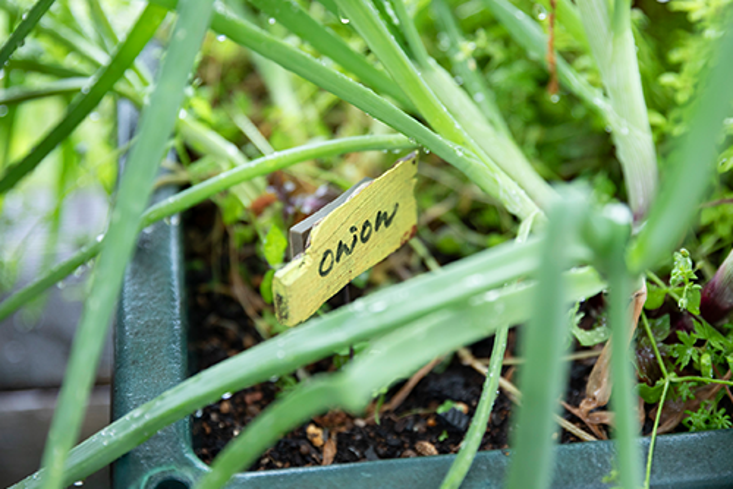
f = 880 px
The estimated depth of the plastic label stake from the camera is 34 cm.
